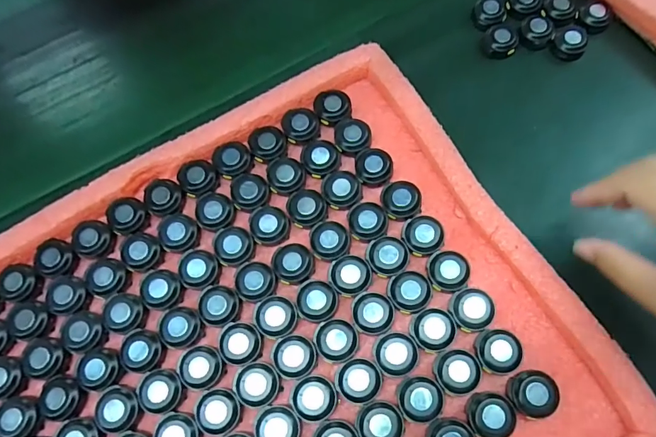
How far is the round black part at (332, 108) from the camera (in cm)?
35.2
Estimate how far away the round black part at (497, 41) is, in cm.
38.7
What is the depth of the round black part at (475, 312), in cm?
29.8
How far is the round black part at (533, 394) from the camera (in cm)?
27.9
